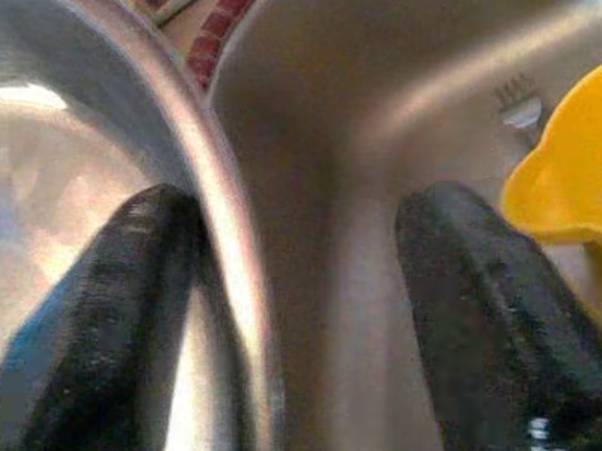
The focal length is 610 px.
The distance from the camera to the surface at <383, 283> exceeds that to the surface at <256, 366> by twenty-nine centimetres.
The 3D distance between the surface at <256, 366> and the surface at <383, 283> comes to thirty centimetres.
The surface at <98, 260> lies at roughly seven centimetres from the camera.
